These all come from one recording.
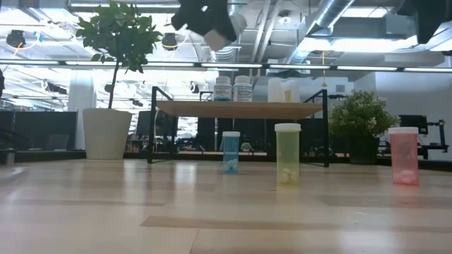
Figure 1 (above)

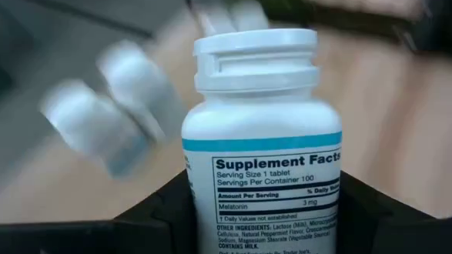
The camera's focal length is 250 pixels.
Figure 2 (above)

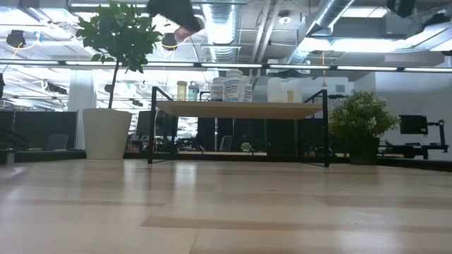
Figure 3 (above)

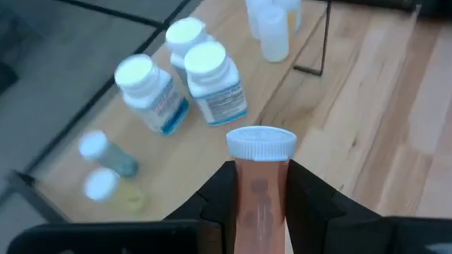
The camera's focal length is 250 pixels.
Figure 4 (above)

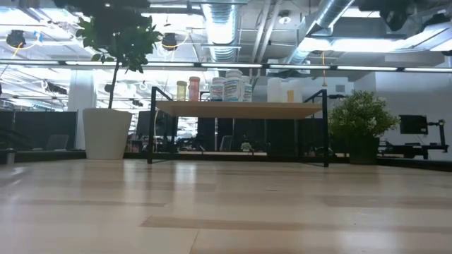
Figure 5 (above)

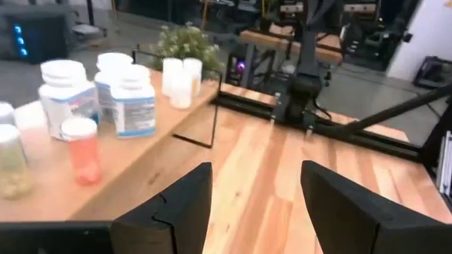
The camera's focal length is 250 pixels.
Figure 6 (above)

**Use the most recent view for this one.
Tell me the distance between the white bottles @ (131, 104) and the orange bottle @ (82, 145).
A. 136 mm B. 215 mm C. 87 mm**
C. 87 mm

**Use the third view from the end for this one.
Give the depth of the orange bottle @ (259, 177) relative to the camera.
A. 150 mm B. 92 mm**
B. 92 mm

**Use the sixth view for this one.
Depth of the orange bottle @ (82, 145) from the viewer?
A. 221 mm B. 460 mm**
A. 221 mm

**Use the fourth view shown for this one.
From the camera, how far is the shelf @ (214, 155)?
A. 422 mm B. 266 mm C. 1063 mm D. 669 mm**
B. 266 mm

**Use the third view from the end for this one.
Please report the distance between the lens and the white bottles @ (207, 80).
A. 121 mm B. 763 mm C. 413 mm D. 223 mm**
D. 223 mm

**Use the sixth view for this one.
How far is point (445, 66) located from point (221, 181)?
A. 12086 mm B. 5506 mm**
B. 5506 mm

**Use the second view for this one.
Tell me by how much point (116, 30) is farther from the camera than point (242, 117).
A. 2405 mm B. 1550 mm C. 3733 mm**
A. 2405 mm

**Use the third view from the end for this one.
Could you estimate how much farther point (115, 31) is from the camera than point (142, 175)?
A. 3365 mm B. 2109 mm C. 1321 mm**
B. 2109 mm

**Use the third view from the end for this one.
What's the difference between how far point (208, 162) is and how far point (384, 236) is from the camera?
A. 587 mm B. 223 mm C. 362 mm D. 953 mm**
B. 223 mm

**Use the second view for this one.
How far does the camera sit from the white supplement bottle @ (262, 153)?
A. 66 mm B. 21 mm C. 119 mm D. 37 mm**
A. 66 mm

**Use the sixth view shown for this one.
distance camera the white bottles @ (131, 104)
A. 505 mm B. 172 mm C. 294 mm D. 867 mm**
C. 294 mm

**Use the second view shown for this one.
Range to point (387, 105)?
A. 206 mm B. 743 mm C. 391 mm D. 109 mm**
C. 391 mm

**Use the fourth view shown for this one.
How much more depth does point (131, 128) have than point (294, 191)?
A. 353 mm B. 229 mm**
B. 229 mm

